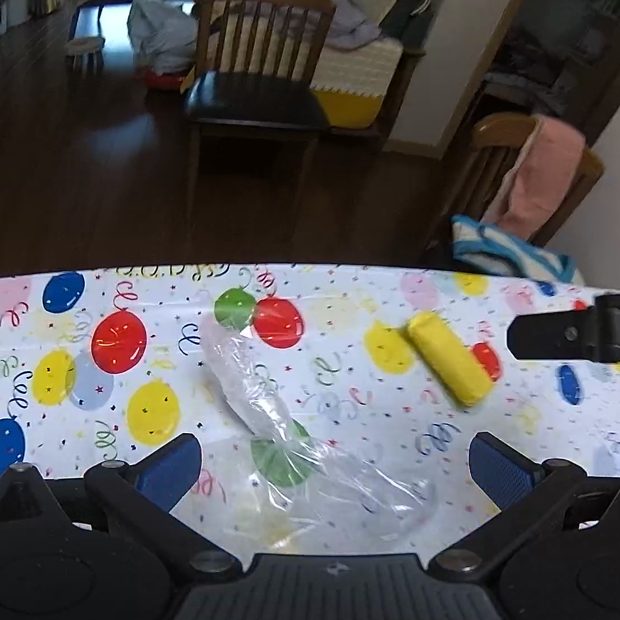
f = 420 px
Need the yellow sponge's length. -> ~87 millimeters
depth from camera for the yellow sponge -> ~327 millimeters
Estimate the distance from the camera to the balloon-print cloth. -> ~254 millimeters
